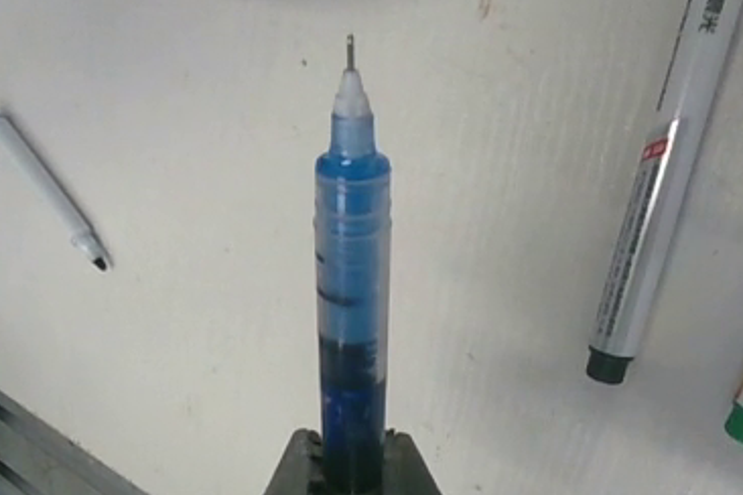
A graduated filter darkens the photo progressively toward its top edge. Which of the thin white pen near (43, 187) or the blue pen near (348, 272) gets darkened more? Answer in JSON.
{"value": "the thin white pen"}
If I nudge the thin white pen near (43, 187) horizontally to decrease its separation from the gripper, does it move left or right? Answer in JSON.
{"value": "right"}
Should I advise someone starting from the thin white pen near (43, 187) to search to the right in the image for the blue pen near (348, 272)? Answer in JSON.
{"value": "yes"}
In a nearest-first ordering of the thin white pen near (43, 187) and the blue pen near (348, 272) by distance from the camera, would placing the blue pen near (348, 272) first be wrong or correct? Answer in JSON.
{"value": "correct"}
Is the claim 'the thin white pen near (43, 187) is nearer the camera than the blue pen near (348, 272)' false? Answer in JSON.
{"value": "yes"}
